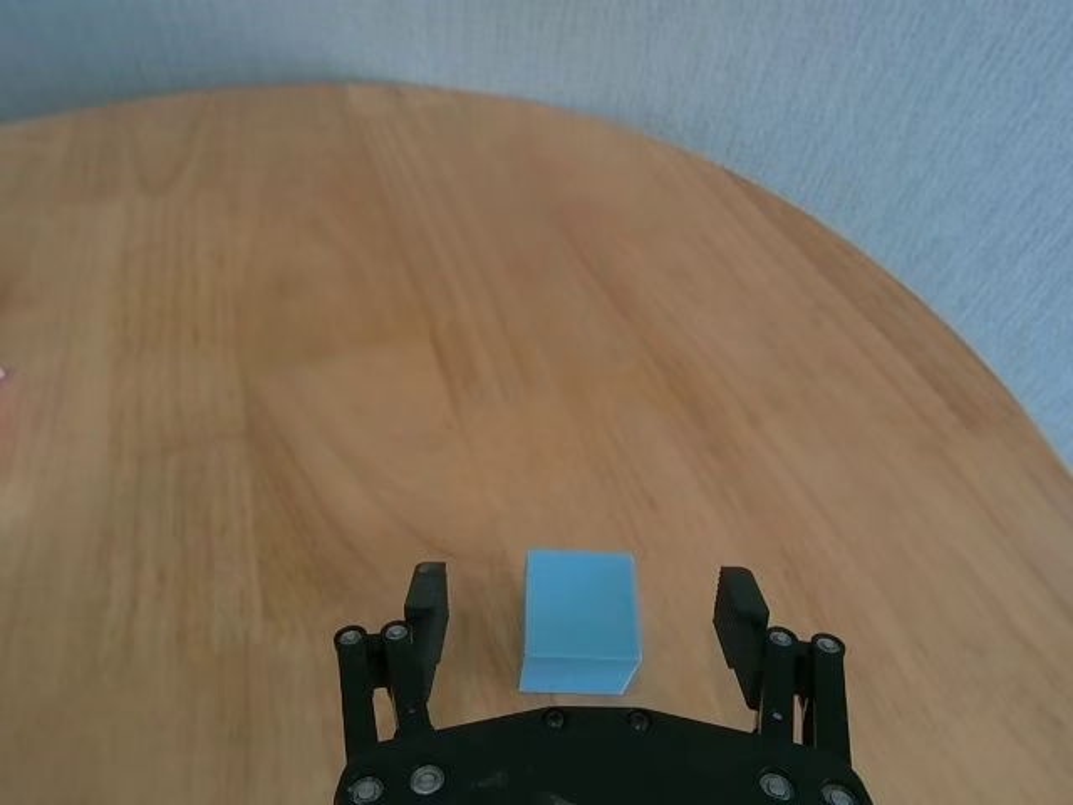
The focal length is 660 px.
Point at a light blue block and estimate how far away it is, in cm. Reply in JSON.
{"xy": [582, 621], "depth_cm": 17.2}
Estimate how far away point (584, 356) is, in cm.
27.7
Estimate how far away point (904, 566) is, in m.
0.224
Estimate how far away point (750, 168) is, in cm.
43.4
